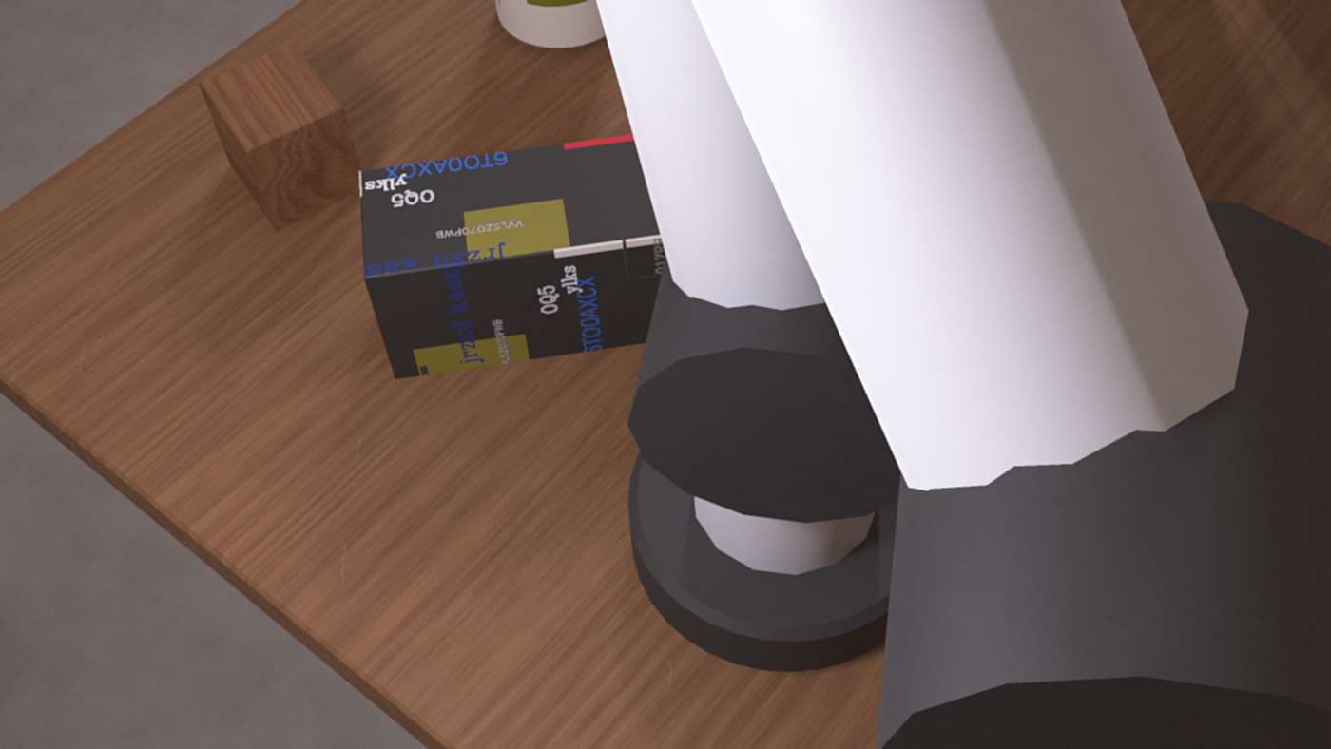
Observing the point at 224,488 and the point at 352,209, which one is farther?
the point at 352,209

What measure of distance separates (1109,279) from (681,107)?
14.7cm

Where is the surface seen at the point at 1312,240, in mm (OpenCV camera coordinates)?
(128, -27, 281)

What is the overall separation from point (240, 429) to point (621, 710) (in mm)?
220

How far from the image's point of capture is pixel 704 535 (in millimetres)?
556

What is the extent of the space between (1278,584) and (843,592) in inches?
12.45

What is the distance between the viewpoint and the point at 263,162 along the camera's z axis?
0.671 m

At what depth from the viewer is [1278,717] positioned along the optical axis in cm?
22.3

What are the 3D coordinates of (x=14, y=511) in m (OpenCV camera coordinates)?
(-0.686, 0.145, 1.495)

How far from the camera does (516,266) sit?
1.970 ft

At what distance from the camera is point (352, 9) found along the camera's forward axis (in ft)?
2.648

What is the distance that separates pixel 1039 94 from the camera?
9.52 inches

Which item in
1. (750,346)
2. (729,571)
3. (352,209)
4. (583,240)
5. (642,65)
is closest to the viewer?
(642,65)

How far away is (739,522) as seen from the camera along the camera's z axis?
526 millimetres

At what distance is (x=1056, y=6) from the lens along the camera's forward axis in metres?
0.243

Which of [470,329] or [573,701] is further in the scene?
[470,329]

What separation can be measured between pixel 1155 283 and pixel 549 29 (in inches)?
22.23
